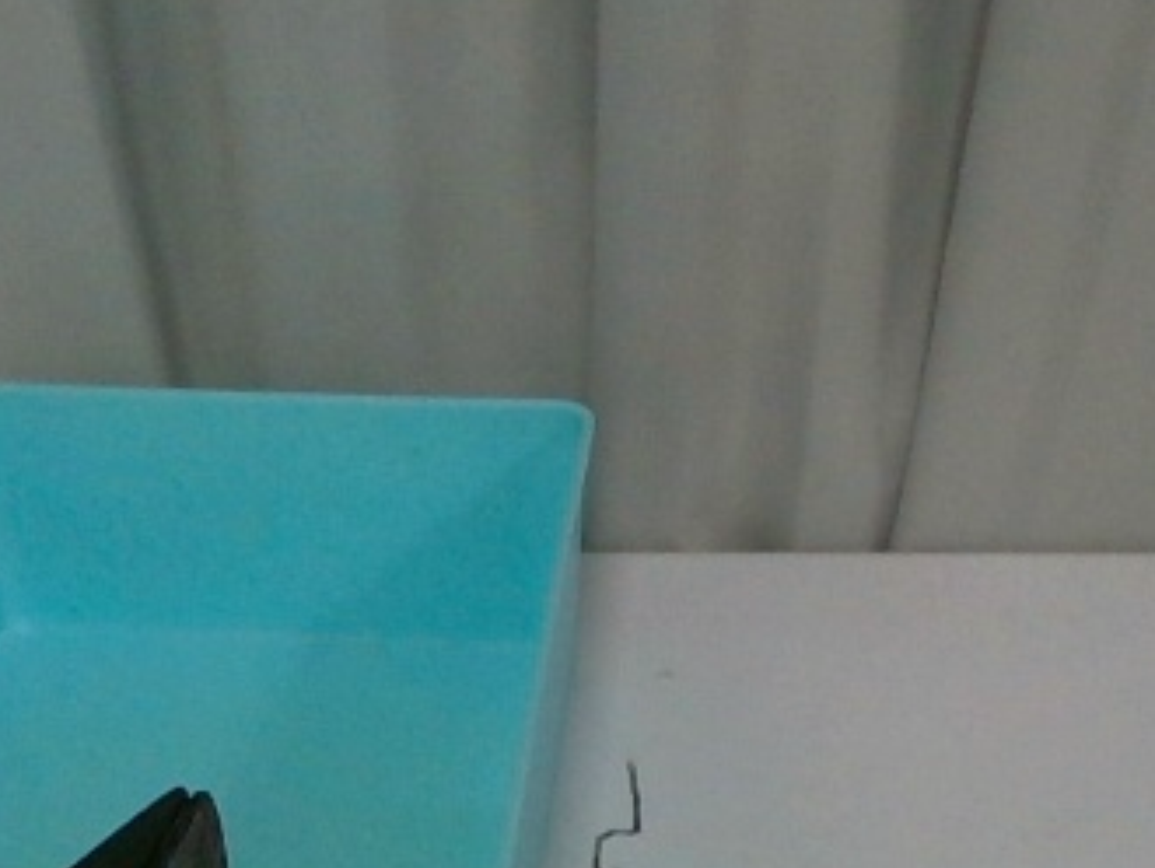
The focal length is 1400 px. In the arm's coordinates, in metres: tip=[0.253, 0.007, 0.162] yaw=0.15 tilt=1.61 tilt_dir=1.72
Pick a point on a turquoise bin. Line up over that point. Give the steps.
Turquoise bin: at (47, 733)
Spot straight below the gripper: below the image
Gap right in the image ≈ -0.208 m
Gap up in the image ≈ 0.318 m
Image right, in the arm's axes = (cos(yaw), sin(yaw)) = (cos(0.15), sin(0.15)) = (0.989, 0.149)
Image up, in the arm's axes = (-sin(yaw), cos(yaw)) = (-0.149, 0.989)
Move = gap right · image right + gap up · image up = -0.208 · (0.989, 0.149) + 0.318 · (-0.149, 0.989) = (-0.253, 0.284) m
Goal = tip + move = (0.253, 0.007) + (-0.253, 0.284) = (0.000, 0.291) m
Distance to move = √((-0.253)² + 0.284²) = 0.380 m
Lined up before moving (within 0.02 m)? 0.380 ≥ 0.02, so no
